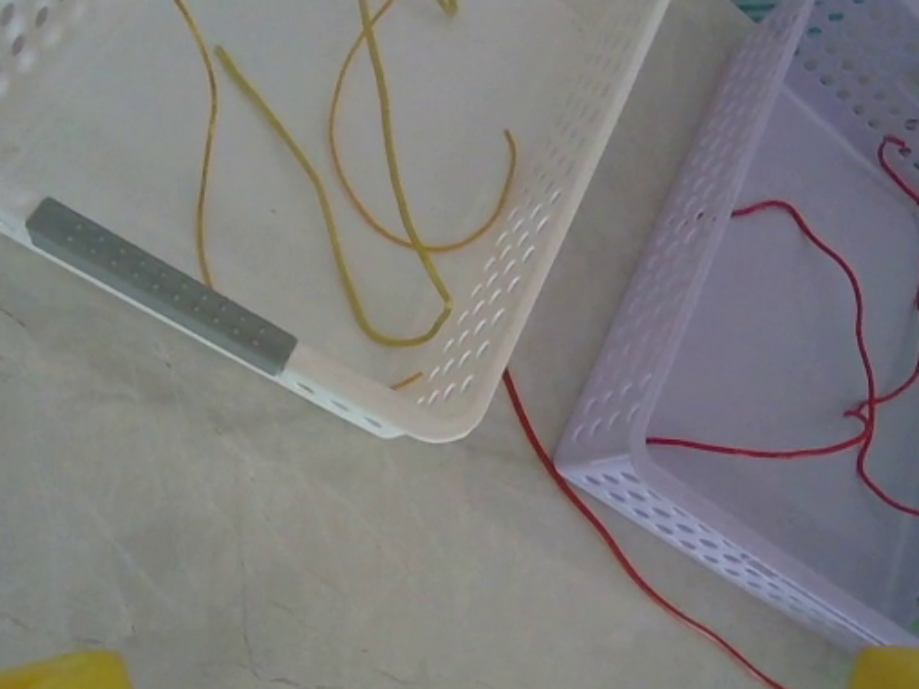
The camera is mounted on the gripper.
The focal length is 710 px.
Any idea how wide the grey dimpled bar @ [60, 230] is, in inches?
0.5in.

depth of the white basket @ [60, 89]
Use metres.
0.276m.

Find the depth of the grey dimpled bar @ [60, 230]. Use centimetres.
19.8cm.

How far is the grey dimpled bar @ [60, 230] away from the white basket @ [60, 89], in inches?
4.7in.

